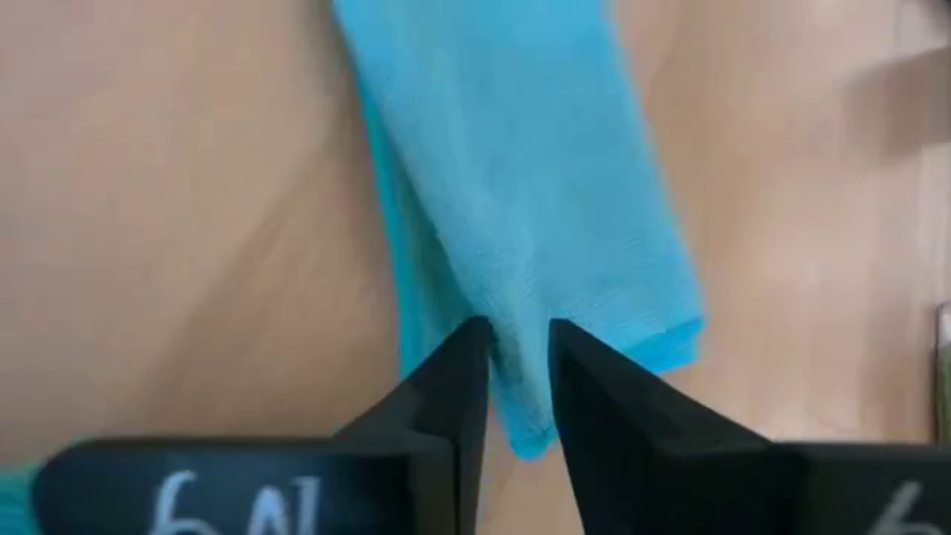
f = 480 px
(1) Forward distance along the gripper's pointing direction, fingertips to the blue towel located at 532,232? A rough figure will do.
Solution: Close to 5 centimetres.
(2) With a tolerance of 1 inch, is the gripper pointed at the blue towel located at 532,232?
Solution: Yes.
